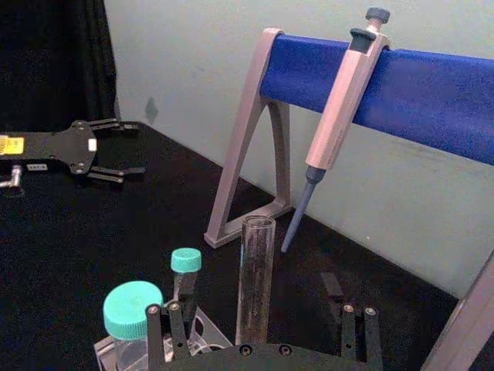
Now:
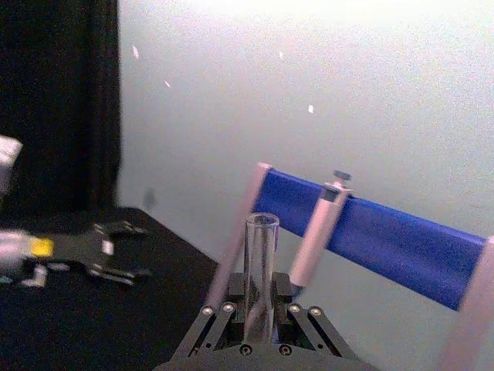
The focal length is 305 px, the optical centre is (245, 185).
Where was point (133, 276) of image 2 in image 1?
[123, 174]
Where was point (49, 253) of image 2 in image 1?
[21, 152]
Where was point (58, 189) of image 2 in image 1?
[54, 108]
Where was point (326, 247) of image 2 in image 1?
[352, 119]
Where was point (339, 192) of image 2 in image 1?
[373, 39]
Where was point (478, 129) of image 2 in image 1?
out of view
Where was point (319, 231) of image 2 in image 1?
[345, 95]
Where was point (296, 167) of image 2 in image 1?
hidden
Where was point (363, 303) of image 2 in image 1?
[391, 196]
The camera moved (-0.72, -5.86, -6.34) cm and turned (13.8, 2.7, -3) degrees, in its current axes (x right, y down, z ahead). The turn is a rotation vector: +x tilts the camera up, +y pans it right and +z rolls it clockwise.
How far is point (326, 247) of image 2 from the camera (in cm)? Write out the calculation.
Match in image 1: (352, 119)
Lens distortion: small
With the camera's turn undone = (352, 119) rotated by (-13.8, -2.7, 3) degrees = (335, 199)
Parallax in y = 199 - 247 = -48 px
Pixels from centre = 199 - 185 = 14 px
Depth = (focal length × move down - pixels from centre × move ahead) / parallax = (305 × (-5.86) - 14 × (-6.34)) / (-48) = (-1787.3 - (-88.76)) / (-48) = -1698.54 / (-48) = 35.4 cm
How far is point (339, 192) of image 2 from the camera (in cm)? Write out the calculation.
Match in image 1: (373, 39)
Lens distortion: small
With the camera's turn undone = (373, 39) rotated by (-13.8, -2.7, 3) degrees = (352, 129)
Parallax in y = 129 - 192 = -63 px
Pixels from centre = 129 - 185 = -56 px
Depth = (focal length × move down - pixels from centre × move ahead) / parallax = (305 × (-5.86) - (-56) × (-6.34)) / (-63) = (-1787.3 - 355.04) / (-63) = -2142.34 / (-63) = 34.0 cm
